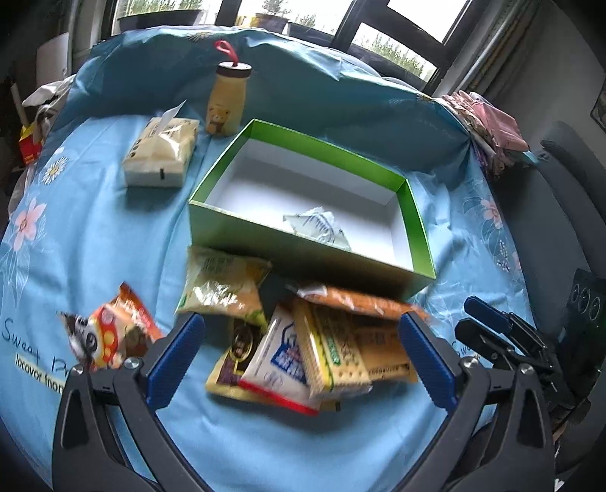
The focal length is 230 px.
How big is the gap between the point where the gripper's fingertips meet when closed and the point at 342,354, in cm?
8.4

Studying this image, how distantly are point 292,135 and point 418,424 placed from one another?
422 mm

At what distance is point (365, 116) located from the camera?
48.8cm

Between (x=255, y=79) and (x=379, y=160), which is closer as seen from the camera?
(x=255, y=79)

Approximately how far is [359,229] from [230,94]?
0.316m

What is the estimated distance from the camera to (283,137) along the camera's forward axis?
325mm

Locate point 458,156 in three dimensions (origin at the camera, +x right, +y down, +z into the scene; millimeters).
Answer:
(491, -291, 580)

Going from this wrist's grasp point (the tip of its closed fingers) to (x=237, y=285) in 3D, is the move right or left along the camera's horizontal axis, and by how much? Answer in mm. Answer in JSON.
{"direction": "left", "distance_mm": 60}

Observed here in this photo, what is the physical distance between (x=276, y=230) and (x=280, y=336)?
0.094 m

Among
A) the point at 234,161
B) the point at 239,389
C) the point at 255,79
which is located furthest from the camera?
the point at 255,79

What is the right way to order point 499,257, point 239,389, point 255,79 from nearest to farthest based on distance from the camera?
1. point 239,389
2. point 255,79
3. point 499,257

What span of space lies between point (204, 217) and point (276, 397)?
0.168m

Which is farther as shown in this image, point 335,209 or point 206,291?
point 335,209

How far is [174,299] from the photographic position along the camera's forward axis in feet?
0.659

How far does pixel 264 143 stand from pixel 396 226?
0.247 m

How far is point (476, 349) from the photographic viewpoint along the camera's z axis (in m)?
0.119

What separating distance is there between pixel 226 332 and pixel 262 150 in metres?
0.278

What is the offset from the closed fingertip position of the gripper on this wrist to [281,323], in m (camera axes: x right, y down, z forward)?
(-0.021, 0.035, 0.073)

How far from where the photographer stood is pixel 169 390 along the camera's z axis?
6.6 cm

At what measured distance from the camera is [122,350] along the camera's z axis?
0.426 feet

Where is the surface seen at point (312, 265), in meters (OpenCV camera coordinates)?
(0.008, 0.018, 0.233)

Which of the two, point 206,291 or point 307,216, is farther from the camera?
point 307,216

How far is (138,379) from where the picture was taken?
56mm

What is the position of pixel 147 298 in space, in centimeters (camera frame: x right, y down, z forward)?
(-15.5, 5.0, 18.8)

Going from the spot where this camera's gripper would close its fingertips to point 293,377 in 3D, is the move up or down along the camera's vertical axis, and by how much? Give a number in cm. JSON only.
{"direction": "down", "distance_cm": 7.6}

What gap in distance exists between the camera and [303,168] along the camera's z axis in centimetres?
36.7

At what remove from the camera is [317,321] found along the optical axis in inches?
8.03
